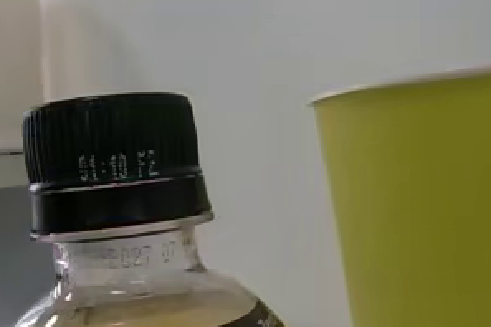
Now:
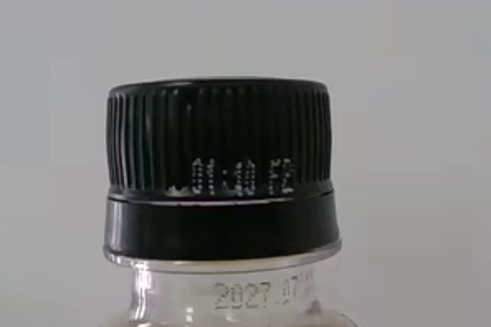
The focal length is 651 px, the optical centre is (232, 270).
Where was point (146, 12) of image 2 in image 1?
out of view
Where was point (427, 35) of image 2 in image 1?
out of view
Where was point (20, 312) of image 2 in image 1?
out of view
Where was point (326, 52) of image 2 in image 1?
out of view
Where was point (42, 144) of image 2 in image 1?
out of view
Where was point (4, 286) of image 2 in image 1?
out of view
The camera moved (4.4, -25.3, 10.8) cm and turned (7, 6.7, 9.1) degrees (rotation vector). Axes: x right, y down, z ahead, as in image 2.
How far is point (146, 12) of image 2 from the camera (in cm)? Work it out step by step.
In image 1: out of view, so can't triangulate
Estimated depth ≈ 42.2 cm
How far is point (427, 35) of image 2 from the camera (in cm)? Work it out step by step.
In image 1: out of view, so can't triangulate
Estimated depth ≈ 30.9 cm
